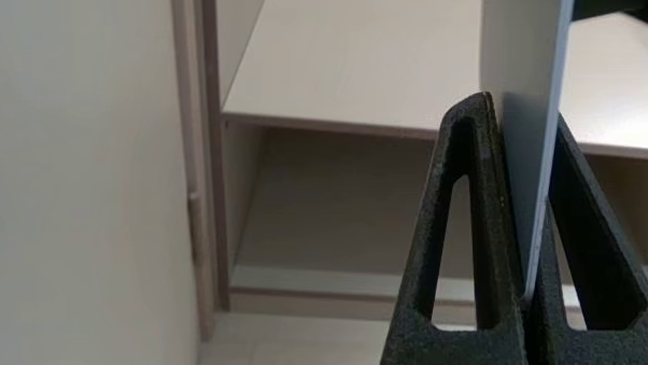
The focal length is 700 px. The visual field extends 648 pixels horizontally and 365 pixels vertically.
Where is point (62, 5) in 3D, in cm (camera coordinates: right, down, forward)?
(-18.2, -12.6, 52.5)

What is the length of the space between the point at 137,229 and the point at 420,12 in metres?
0.648

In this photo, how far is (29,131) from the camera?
0.501 meters

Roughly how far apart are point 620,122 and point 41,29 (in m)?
0.793

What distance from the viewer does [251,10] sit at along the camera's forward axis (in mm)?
1084

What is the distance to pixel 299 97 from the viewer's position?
998 millimetres

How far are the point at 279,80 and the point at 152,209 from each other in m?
0.303

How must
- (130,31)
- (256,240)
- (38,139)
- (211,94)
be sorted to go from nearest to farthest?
1. (38,139)
2. (130,31)
3. (211,94)
4. (256,240)

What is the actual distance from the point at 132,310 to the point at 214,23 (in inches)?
13.41

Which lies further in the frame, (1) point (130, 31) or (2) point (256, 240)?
(2) point (256, 240)

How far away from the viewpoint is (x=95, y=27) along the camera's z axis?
58.4 centimetres

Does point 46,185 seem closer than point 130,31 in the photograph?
Yes

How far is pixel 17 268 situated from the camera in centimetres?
50.4

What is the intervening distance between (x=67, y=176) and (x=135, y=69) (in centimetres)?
16.4

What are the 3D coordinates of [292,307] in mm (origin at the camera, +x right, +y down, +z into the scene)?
(-49, 214, 1242)

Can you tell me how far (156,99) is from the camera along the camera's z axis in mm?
772

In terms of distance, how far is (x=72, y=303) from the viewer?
60.3 cm

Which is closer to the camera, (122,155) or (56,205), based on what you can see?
(56,205)

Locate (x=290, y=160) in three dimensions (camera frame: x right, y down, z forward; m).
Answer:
(-0.064, -0.046, 1.477)

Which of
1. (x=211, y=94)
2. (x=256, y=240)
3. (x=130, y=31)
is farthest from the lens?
(x=256, y=240)

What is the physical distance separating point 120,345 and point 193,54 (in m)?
0.325

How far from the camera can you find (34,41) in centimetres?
49.2

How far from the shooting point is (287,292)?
1.235 metres
